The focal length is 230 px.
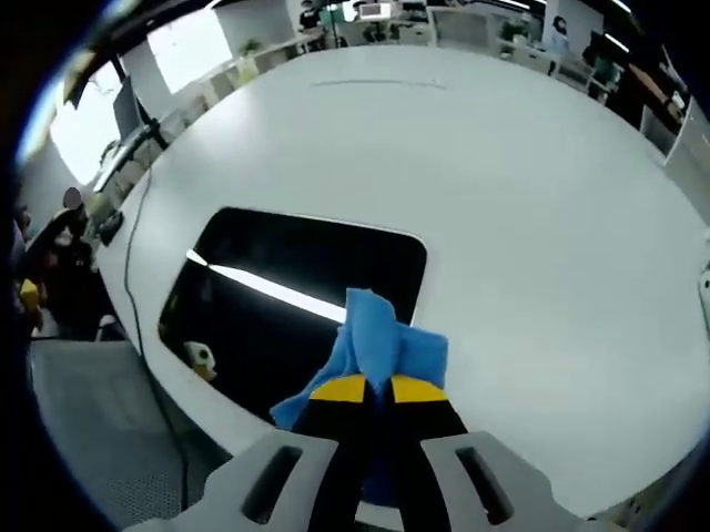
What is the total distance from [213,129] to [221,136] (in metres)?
0.106

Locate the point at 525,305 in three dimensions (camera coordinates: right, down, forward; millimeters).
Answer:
(111, 24, 137)

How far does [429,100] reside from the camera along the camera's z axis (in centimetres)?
28.5

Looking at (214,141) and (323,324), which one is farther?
(214,141)

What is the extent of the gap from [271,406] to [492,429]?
0.465 ft

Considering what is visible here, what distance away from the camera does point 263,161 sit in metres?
0.253

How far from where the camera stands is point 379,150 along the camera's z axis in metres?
0.228

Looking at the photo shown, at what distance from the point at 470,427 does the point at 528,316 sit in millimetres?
84

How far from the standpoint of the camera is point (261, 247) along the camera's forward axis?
7.19 inches

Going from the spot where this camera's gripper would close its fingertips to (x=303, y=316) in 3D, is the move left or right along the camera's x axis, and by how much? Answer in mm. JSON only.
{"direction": "left", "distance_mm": 54}

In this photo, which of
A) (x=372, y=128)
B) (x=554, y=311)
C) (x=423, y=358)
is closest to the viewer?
(x=423, y=358)

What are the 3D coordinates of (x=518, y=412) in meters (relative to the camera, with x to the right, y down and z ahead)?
(0.097, 0.090, 0.106)

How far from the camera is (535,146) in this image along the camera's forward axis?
216 mm

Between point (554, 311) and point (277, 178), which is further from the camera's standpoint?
point (277, 178)

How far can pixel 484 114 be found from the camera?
0.841 ft

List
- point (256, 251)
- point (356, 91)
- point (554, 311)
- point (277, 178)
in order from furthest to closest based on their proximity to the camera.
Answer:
point (356, 91) → point (277, 178) → point (256, 251) → point (554, 311)

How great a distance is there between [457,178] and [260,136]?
0.297 m

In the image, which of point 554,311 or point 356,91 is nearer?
point 554,311

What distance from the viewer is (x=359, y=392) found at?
3.38 inches

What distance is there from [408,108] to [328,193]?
0.662ft

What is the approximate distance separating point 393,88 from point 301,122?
0.594ft

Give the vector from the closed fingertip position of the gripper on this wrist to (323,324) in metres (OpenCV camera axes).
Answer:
(-0.040, -0.022, 0.019)

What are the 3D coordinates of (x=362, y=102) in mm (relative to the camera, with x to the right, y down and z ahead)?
(-9, -267, 298)

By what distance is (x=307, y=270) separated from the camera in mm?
166

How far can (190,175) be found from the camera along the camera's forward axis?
28.8 centimetres

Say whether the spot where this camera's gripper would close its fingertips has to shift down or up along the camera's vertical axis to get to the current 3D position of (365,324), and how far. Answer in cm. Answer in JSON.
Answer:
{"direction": "up", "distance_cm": 2.9}

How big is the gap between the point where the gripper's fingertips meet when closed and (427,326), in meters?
0.037
